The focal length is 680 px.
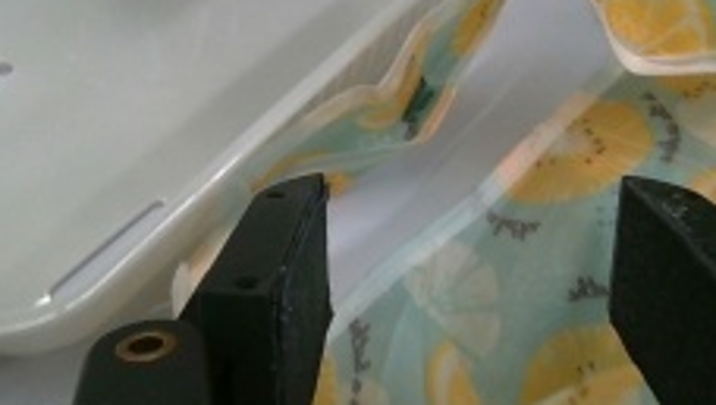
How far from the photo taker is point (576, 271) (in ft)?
0.555

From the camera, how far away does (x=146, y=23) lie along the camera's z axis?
0.672 ft

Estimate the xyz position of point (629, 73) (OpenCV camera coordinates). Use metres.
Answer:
(0.082, -0.039, 0.200)

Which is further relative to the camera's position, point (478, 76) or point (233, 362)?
point (478, 76)

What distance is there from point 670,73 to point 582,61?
6.5cm

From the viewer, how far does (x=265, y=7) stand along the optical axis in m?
0.218

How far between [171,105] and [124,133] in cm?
1.5

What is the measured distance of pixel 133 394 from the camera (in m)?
0.065

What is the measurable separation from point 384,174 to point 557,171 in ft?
0.168

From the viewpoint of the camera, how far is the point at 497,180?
19.1 cm

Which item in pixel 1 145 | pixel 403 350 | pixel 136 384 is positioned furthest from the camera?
pixel 1 145

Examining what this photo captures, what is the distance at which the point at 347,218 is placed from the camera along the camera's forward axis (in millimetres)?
197

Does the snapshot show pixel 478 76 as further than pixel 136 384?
Yes

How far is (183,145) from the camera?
192mm

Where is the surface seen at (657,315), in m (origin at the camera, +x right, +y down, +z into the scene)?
(0.040, 0.015, 0.088)

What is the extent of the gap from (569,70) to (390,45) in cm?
8.1

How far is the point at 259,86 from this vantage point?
0.675ft
